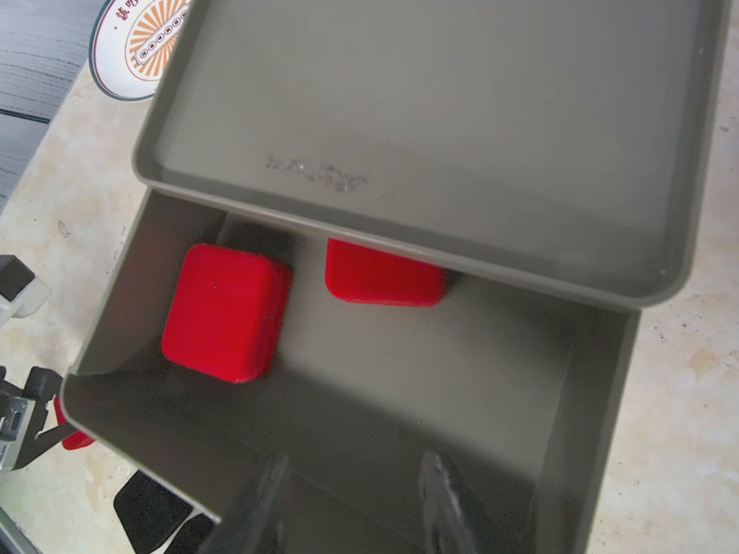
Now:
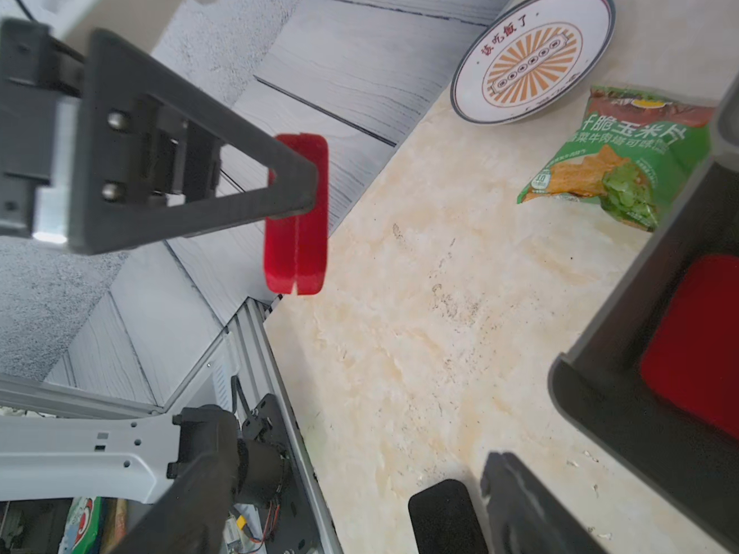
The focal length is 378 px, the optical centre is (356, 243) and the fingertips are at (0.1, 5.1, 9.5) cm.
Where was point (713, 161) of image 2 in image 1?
[154, 183]
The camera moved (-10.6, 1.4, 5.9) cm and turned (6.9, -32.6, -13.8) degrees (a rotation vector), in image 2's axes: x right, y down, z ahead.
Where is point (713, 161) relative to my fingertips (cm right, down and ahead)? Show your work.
Match in image 1: (154, 183)
Lens distortion: small
Without the rotation = (154, 183) rotated by (-6.9, 32.6, 13.8) degrees = (397, 217)
Parallax in x = 397 - 713 = -316 px
Pixels from centre = 397 - 356 = 41 px
Depth = (focal length * move right - pixels from centre * move ahead) / parallax = (378 * (-10.6) - 41 * 5.9) / (-316) = (-4006.8 - 241.9) / (-316) = -4248.7 / (-316) = 13.4 cm
Right of the camera = (x - centre x) * depth / focal length = (713 - 356) * 13.4 / 378 = 12.7 cm
Down from the camera = (y - centre y) * depth / focal length = (161 - 243) * 13.4 / 378 = -2.9 cm
Offset = (right, down, depth) - fingertips = (12.7, -2.9, 13.4) - (0.1, 5.1, 9.5) = (12.6, -8.0, 3.9) cm
Would closing now pinch that exact spot? no
